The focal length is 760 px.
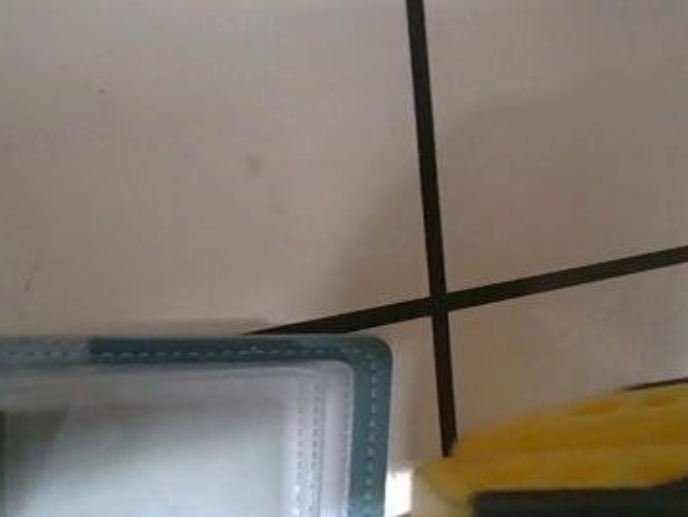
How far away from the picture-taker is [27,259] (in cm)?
12.5

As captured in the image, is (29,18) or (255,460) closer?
(29,18)

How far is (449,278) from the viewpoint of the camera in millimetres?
157

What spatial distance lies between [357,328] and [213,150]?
4.4 cm

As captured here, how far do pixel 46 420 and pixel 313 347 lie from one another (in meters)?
0.050

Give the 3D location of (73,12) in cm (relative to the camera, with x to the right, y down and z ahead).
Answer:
(-4.4, -4.0, 12.4)

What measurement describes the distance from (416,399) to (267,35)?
7.7 centimetres

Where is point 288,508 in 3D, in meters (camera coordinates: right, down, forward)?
(-0.011, 0.050, 0.148)

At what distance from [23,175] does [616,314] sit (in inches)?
5.07

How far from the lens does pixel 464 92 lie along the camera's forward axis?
154 millimetres

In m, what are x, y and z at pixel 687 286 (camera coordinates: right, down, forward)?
(0.080, 0.007, 0.183)

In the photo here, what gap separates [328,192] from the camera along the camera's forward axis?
0.475 feet

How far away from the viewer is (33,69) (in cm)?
12.2

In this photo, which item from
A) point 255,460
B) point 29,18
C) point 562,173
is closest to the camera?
point 29,18

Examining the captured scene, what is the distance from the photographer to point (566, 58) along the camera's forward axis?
0.162 meters

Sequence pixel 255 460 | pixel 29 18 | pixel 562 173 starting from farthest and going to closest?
pixel 562 173 → pixel 255 460 → pixel 29 18

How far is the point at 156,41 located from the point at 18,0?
23 millimetres

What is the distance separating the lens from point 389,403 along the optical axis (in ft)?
0.508

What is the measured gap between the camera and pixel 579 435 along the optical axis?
13.7 centimetres

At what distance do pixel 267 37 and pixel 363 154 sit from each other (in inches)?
1.09

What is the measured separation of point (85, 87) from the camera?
12.6cm

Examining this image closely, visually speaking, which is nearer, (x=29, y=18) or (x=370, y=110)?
(x=29, y=18)

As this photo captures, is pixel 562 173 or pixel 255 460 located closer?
pixel 255 460
